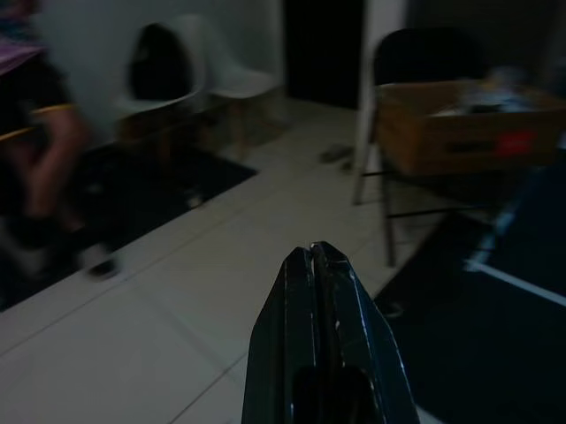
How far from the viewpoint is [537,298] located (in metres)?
1.103

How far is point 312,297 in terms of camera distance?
0.264ft

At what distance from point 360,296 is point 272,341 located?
0.022 m

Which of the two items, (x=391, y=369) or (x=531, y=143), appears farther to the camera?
(x=531, y=143)

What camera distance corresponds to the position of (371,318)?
74mm

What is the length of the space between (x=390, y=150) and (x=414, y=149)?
14.6 cm

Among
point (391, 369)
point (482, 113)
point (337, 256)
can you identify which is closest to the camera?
point (391, 369)

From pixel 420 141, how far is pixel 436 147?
53 mm

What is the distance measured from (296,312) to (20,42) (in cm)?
138.2

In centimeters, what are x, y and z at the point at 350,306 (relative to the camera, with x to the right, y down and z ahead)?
(1.3, 2.0, 7.5)

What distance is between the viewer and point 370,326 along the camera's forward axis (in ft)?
0.237

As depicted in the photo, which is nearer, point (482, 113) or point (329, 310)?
point (329, 310)

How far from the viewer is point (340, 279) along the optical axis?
0.268ft

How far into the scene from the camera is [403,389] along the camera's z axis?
6.3 centimetres

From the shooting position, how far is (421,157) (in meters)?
0.965

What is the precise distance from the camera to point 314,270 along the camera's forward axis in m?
0.090

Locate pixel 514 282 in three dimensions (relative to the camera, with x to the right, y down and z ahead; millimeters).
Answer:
(735, 230, 1164)

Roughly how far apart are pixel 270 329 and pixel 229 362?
103.5cm

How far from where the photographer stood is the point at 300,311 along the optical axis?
0.248ft

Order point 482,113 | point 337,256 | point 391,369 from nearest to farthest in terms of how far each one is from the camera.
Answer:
point 391,369 < point 337,256 < point 482,113

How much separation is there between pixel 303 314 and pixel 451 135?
99.1cm

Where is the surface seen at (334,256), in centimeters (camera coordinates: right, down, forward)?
(1.2, 1.1, 9.0)

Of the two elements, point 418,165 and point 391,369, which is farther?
point 418,165
